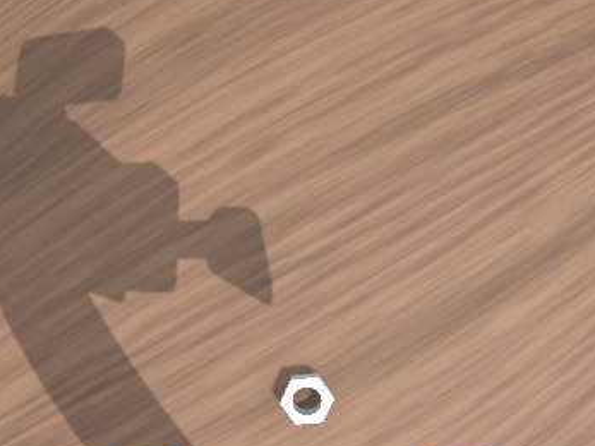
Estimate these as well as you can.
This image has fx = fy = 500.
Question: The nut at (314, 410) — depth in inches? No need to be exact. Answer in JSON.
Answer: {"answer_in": 10}

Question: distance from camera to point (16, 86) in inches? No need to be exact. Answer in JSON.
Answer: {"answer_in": 12}

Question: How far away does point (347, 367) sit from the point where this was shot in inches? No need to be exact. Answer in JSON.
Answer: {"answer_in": 11}

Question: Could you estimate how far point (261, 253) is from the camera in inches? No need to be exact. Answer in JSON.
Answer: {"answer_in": 11}

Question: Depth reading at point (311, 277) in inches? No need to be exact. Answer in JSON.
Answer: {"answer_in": 11}

